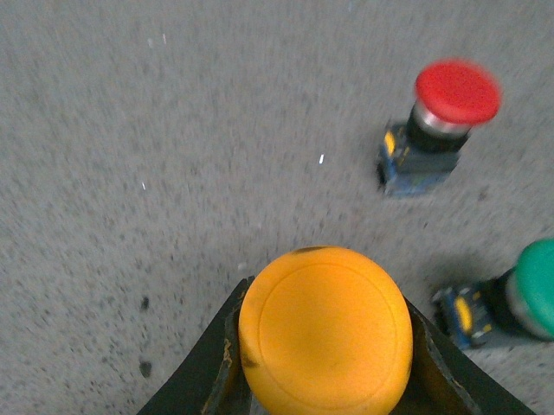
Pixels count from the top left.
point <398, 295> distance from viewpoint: 8 cm
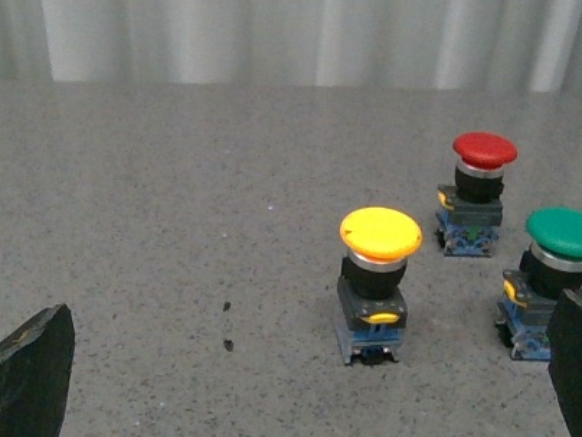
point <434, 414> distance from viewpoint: 28 cm
